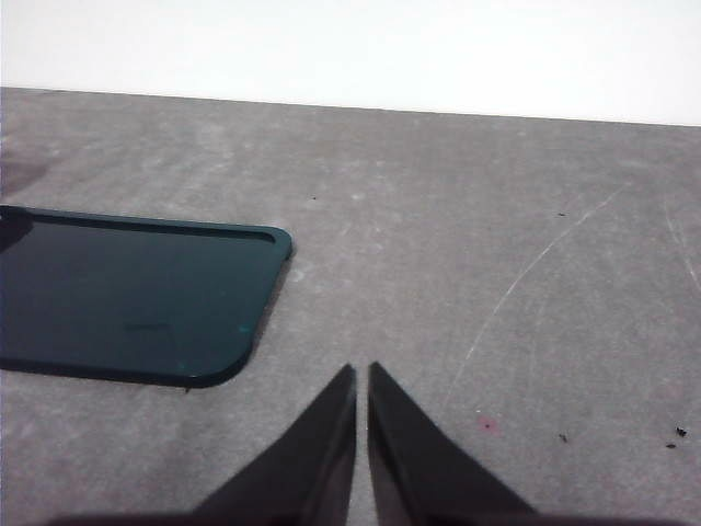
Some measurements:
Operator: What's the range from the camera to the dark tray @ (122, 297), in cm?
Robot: Approx. 32.7 centimeters
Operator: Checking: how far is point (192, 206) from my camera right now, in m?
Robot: Approx. 0.440 meters
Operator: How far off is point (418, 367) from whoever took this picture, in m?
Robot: Approx. 0.285 meters
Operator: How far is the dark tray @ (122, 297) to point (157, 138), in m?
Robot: Approx. 0.308 meters
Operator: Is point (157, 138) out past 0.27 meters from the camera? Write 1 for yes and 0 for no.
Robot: 1
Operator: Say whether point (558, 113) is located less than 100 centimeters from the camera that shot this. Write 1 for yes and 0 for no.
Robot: 1
